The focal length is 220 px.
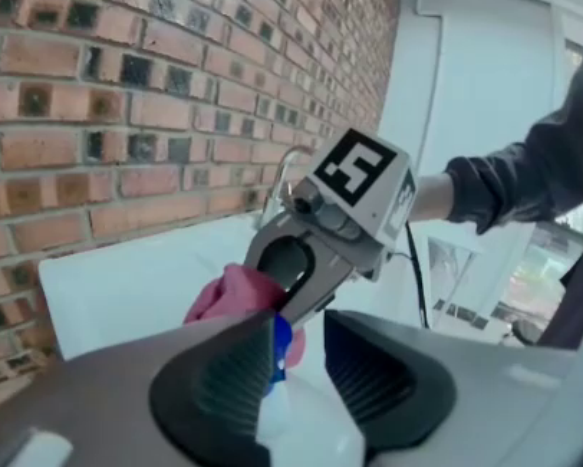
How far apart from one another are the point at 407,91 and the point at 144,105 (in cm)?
179.4

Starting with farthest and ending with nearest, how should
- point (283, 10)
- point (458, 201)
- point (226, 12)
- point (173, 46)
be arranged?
point (283, 10)
point (226, 12)
point (173, 46)
point (458, 201)

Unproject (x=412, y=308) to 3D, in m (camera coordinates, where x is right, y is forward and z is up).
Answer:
(0.250, 0.410, -0.160)

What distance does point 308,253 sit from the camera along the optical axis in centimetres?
18.7

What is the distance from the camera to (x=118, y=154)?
0.903ft

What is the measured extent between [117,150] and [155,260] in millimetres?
205

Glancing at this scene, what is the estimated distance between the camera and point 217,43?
0.317 meters

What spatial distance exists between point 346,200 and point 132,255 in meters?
0.382

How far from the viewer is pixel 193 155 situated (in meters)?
0.395

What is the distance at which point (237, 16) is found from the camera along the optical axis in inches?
12.27

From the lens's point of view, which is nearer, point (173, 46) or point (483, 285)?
point (173, 46)

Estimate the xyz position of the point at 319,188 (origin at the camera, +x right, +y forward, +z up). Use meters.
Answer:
(0.022, 0.169, 0.036)

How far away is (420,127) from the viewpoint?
54.15 inches

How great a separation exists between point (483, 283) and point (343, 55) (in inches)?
73.69

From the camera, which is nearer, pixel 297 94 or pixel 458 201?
pixel 458 201

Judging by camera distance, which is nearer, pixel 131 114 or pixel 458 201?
pixel 458 201

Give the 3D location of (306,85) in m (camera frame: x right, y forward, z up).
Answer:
(0.048, 0.600, 0.474)

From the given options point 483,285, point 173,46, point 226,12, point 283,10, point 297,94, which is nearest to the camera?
point 173,46

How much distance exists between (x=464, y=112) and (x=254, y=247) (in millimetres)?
1844

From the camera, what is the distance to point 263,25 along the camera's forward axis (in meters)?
0.370

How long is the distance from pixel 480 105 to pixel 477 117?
0.095 metres

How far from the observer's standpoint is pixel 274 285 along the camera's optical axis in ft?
0.585

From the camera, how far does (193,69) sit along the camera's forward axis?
309mm
